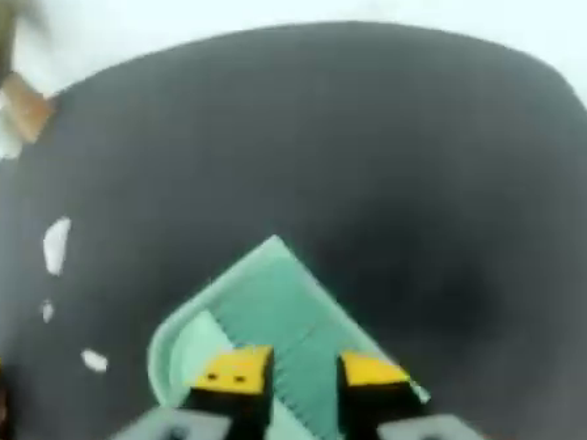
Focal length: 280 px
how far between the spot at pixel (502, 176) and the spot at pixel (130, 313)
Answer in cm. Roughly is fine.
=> 29 cm
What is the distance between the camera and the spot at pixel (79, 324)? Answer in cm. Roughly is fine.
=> 16 cm
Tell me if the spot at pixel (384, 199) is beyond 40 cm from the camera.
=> no
